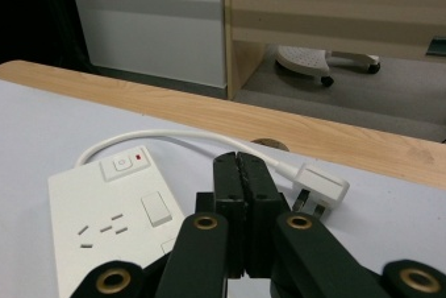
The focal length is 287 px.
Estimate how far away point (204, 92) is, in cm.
157.4
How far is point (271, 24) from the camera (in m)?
1.260
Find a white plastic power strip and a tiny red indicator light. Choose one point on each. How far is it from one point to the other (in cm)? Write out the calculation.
White plastic power strip: pixel (110, 218), depth ≈ 19.8 cm
Tiny red indicator light: pixel (138, 157), depth ≈ 24.2 cm
Offset in the image plane ≈ 4.3 cm
Depth offset = 24.2 - 19.8 = 4.4 cm
Total distance = √(offset in the image plane² + depth offset²) = √(4.3² + 4.4²) = 6.2 cm
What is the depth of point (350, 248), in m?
0.198
